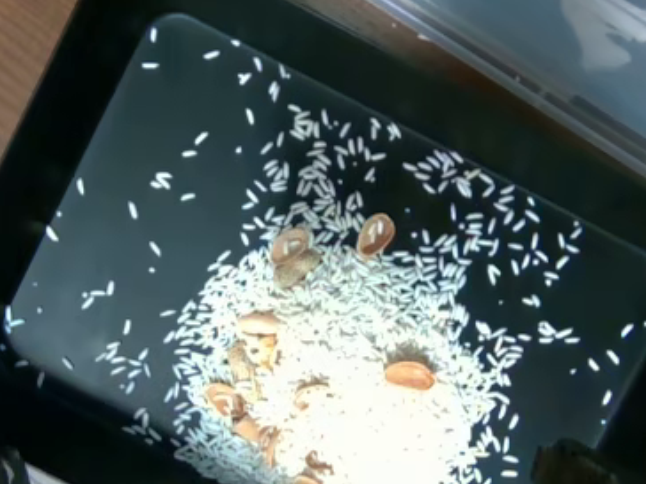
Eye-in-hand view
(1) Could you estimate how far pixel (355, 261) is from the camera?
Solution: Roughly 238 millimeters.
(2) Could you estimate how far pixel (476, 284) is from the camera?
Solution: Roughly 243 millimeters.
(3) Could you estimate how far pixel (515, 163) is from the camera?
Solution: Roughly 240 millimeters.
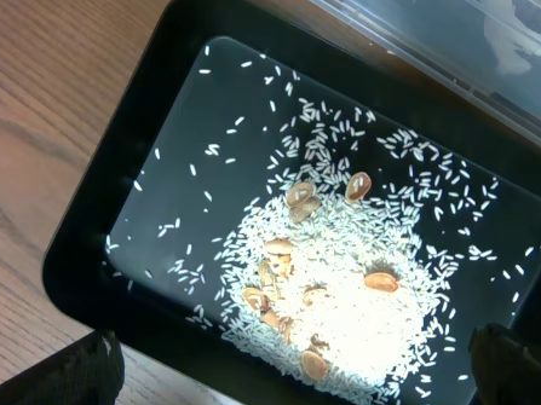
(4) Could you estimate how far pixel (75, 36) is from the camera?
Solution: Roughly 247 millimeters.
(5) Could you estimate how far pixel (90, 220) is from the camera?
Solution: Roughly 229 millimeters.
(6) Could you estimate how far pixel (12, 46) is from the camera?
Solution: Roughly 250 millimeters.
